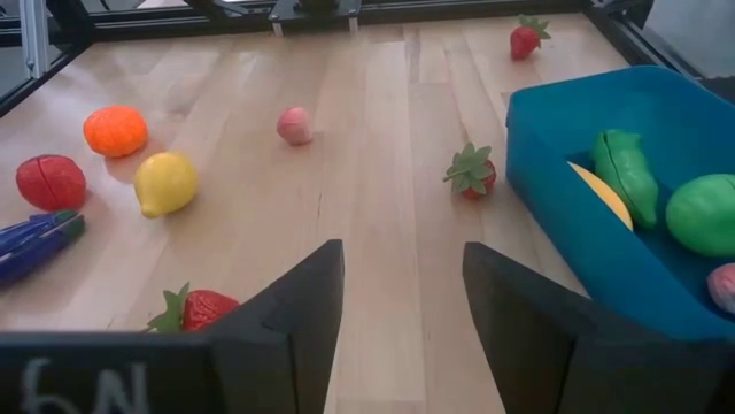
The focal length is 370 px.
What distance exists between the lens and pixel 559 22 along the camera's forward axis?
48.8 centimetres

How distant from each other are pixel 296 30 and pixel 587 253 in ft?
1.535

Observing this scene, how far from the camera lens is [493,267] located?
8.7 centimetres

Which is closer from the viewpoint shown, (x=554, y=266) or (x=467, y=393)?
(x=467, y=393)

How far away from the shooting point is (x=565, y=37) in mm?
457

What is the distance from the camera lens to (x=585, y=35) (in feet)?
1.501

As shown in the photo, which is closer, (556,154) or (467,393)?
(467,393)

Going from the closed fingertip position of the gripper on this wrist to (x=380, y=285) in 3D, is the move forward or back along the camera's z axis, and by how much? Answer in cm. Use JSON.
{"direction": "forward", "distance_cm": 13.5}

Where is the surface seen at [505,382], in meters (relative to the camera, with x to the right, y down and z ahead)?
(0.031, 0.039, 0.082)

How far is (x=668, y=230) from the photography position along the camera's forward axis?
254 millimetres

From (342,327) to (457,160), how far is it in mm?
147

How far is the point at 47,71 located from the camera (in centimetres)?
50.0

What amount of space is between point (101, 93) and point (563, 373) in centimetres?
55.7

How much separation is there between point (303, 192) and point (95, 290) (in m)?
0.162

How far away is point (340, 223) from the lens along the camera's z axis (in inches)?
11.12

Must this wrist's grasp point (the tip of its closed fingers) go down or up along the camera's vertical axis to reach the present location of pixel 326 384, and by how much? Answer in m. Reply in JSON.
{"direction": "down", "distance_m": 0.023}

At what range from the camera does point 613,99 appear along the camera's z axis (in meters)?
0.279

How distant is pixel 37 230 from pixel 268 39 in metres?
0.372

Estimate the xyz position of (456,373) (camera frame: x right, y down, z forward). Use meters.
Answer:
(0.049, 0.092, 0.204)

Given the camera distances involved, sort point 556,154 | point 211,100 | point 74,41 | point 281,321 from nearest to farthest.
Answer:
point 281,321
point 556,154
point 211,100
point 74,41

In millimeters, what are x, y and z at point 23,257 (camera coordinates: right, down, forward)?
(-237, 36, 256)

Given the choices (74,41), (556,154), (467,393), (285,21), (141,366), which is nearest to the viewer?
(141,366)

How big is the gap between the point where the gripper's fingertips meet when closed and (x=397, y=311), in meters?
0.131

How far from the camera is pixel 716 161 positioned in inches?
9.94

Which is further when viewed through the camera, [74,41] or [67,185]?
[74,41]

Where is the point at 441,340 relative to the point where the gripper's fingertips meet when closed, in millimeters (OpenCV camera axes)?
(33, 60, 107)

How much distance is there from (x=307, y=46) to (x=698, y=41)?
267.3 centimetres
